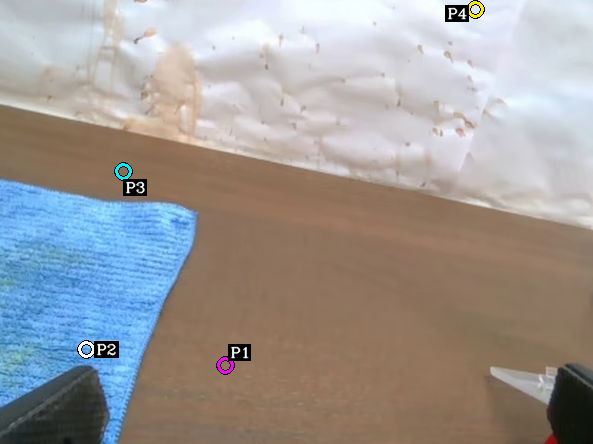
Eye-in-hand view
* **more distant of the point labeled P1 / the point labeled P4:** the point labeled P4
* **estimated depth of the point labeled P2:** 0.29 meters
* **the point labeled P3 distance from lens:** 0.50 meters
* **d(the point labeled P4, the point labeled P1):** 0.49 meters
